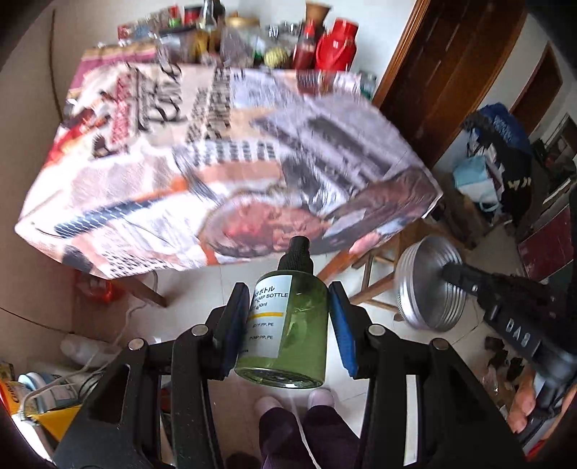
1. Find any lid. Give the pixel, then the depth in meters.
(422, 288), 0.135 metres
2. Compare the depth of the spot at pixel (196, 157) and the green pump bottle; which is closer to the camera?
The green pump bottle.
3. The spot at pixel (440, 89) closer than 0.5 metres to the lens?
No.
